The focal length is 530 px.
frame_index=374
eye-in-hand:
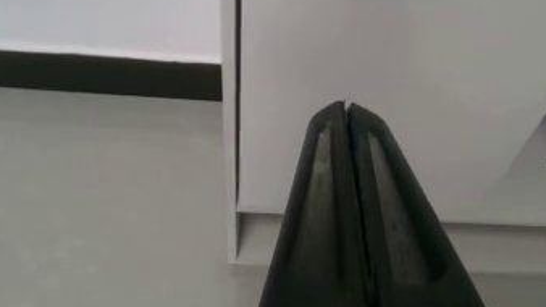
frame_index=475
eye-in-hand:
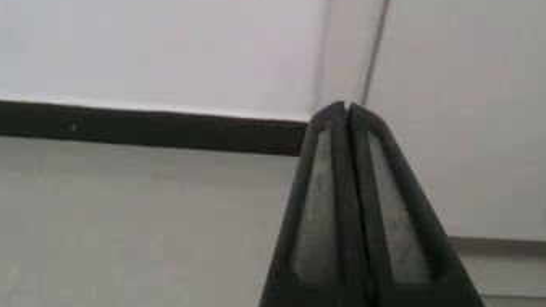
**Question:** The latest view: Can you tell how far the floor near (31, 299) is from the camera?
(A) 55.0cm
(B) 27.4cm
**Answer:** A

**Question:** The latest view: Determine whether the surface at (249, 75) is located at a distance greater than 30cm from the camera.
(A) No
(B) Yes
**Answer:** B

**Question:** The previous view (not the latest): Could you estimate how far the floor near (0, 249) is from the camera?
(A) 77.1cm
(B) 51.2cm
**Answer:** B

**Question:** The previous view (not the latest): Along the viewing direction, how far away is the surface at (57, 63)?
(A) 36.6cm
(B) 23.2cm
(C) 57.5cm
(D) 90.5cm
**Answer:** C

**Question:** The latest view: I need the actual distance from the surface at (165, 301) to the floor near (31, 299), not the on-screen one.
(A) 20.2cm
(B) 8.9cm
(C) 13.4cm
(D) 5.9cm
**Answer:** C

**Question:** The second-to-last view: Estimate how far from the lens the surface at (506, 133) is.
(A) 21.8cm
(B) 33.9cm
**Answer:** B

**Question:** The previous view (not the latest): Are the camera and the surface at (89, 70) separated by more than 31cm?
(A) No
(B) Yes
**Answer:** B

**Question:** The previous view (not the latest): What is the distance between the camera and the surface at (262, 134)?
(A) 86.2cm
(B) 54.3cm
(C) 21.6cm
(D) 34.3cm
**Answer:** D

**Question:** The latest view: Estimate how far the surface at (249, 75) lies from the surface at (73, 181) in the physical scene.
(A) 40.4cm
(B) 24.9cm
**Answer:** B

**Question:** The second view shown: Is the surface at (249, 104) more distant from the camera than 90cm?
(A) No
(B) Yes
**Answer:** A

